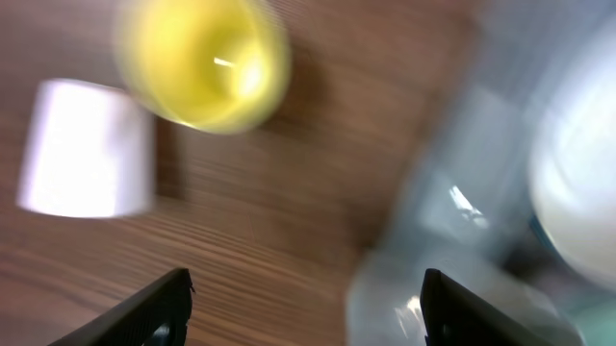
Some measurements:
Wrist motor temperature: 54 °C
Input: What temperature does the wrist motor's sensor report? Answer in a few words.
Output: 54 °C
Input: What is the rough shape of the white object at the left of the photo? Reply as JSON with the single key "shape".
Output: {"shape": "rectangular"}
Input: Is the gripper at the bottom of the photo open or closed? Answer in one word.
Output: Open
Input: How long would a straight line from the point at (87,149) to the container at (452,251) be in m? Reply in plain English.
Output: The segment joining the point at (87,149) and the container at (452,251) has a length of 0.310 m.
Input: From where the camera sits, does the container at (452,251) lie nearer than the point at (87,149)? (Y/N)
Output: N.
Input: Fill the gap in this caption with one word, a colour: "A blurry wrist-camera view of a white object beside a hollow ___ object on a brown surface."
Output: Yellow
